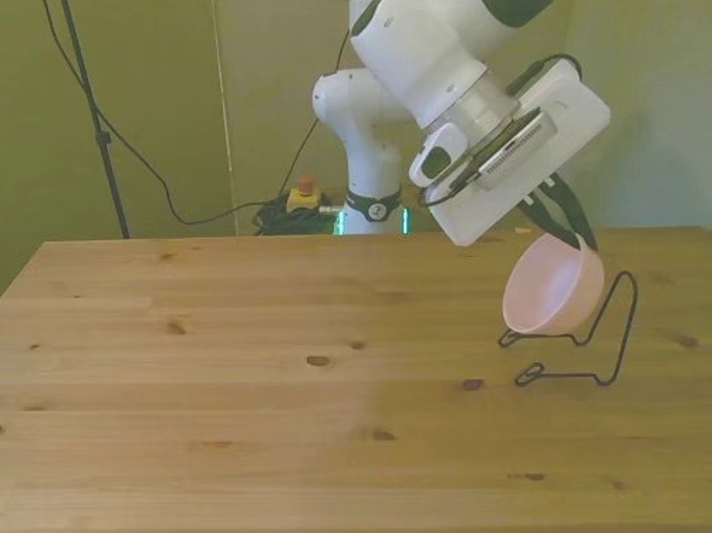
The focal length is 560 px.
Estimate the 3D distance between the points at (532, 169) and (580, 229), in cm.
8.5
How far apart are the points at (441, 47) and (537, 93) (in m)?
0.109
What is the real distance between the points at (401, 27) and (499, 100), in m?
0.118
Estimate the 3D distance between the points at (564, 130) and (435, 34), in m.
0.162
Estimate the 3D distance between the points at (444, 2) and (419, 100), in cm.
11.1
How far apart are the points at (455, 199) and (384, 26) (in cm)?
18.8
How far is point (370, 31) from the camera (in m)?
0.545
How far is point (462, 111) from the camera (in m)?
0.544
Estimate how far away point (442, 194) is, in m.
0.588
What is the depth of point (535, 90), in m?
0.558
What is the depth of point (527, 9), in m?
0.545
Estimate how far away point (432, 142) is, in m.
0.575
